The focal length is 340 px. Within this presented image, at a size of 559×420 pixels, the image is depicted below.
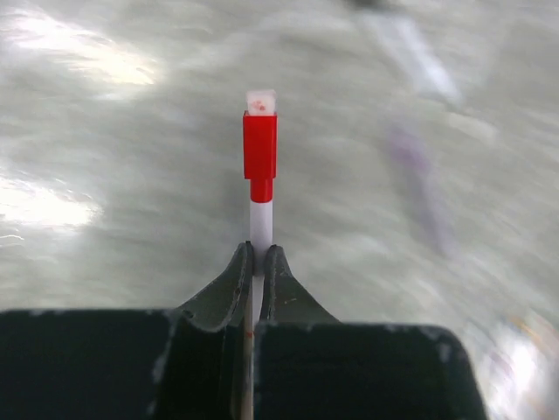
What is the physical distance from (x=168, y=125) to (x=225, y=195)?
0.049 m

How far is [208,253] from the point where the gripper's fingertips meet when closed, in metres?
0.065

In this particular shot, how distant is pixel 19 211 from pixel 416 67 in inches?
9.51

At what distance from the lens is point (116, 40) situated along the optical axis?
16.0 centimetres

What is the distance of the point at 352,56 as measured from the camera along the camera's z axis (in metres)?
0.205

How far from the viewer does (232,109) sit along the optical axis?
187mm

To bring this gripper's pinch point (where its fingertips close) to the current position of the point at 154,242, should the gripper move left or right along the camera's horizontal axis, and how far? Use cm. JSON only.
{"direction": "left", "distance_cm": 6.3}

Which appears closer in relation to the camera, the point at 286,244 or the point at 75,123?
the point at 75,123

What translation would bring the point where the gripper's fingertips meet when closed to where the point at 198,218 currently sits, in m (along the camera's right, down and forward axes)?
(-0.040, -0.014, 0.046)

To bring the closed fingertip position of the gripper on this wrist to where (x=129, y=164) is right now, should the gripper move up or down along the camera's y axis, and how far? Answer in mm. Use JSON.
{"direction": "up", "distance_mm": 42}

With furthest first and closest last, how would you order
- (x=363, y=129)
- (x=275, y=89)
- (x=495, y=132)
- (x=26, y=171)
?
(x=495, y=132), (x=363, y=129), (x=275, y=89), (x=26, y=171)

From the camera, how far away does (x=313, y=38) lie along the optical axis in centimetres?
19.3

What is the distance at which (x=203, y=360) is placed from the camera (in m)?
0.045

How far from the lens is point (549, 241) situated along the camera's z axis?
32.6 centimetres

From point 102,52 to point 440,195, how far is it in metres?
0.237

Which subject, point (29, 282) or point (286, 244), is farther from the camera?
point (286, 244)

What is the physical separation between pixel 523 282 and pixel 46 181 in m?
0.394

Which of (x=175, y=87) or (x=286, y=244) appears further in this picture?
(x=286, y=244)

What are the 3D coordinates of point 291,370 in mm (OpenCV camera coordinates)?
(1, 15, 31)

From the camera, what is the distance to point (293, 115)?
0.201 meters

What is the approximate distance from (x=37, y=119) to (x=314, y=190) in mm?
151

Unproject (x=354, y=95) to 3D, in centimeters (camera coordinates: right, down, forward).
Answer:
(4.7, -7.2, 21.2)

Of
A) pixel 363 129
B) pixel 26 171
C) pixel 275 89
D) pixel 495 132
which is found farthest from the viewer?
pixel 495 132

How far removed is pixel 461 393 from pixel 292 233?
0.190m

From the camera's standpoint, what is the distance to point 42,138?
6.26 inches

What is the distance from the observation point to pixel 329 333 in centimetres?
3.3

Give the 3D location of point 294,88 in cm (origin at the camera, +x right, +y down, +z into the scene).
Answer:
(1.0, -7.1, 19.7)
